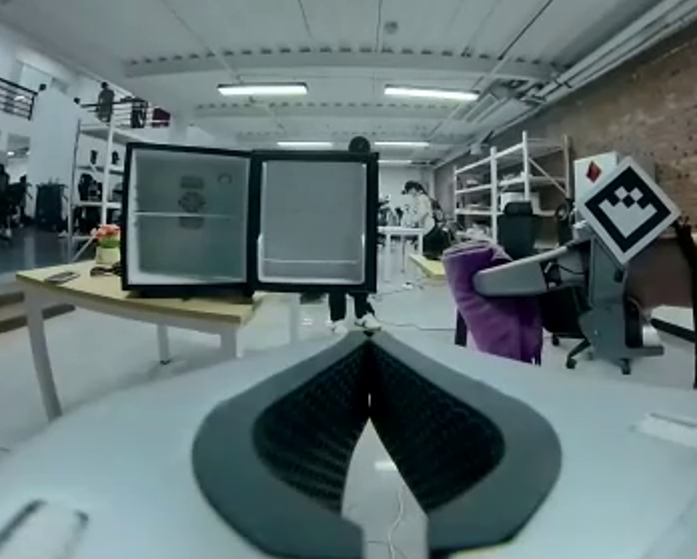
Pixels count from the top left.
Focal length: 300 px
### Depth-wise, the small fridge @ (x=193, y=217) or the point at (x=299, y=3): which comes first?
the small fridge @ (x=193, y=217)

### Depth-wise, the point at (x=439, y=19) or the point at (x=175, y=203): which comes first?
the point at (x=175, y=203)

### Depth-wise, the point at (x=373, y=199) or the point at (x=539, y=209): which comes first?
the point at (x=373, y=199)

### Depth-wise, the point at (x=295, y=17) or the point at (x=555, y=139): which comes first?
the point at (x=295, y=17)

